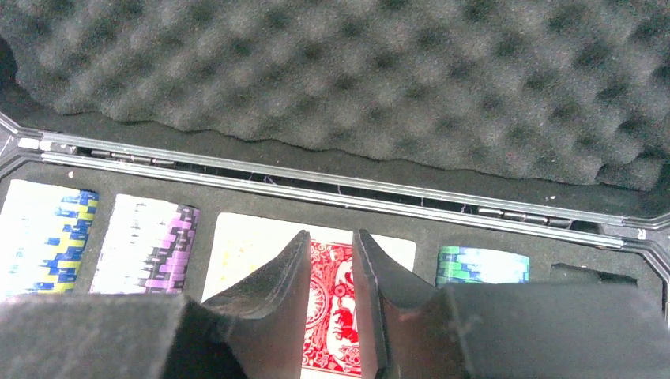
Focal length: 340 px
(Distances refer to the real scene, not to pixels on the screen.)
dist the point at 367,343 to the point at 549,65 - 13.2 cm
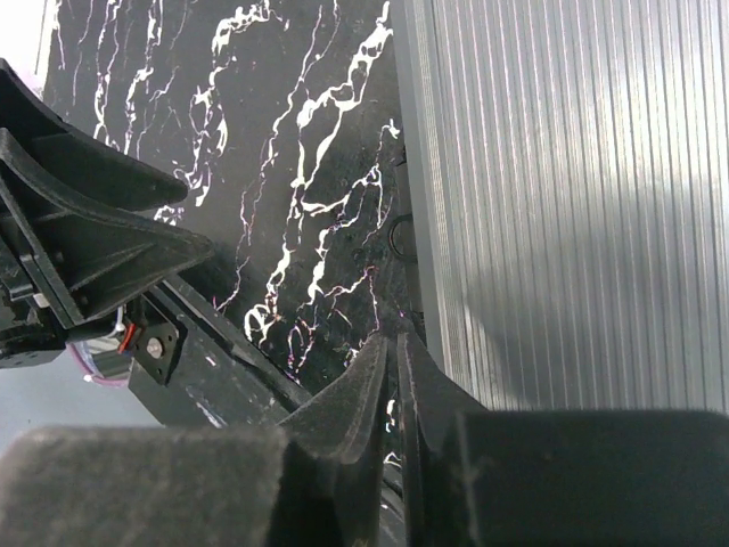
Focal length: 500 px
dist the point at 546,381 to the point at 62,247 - 23.5 cm
